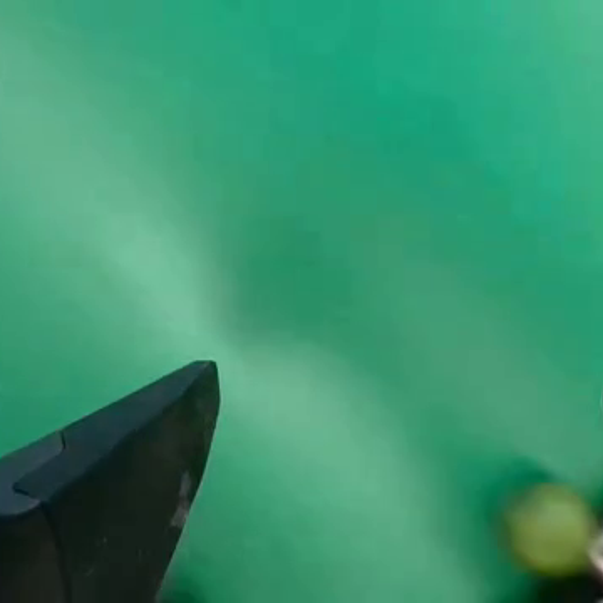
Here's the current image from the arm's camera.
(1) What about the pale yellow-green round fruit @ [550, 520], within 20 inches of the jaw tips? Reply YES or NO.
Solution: YES
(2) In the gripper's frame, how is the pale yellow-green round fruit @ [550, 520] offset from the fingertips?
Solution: right: 3.5 inches, down: 6.7 inches and forward: 6.0 inches
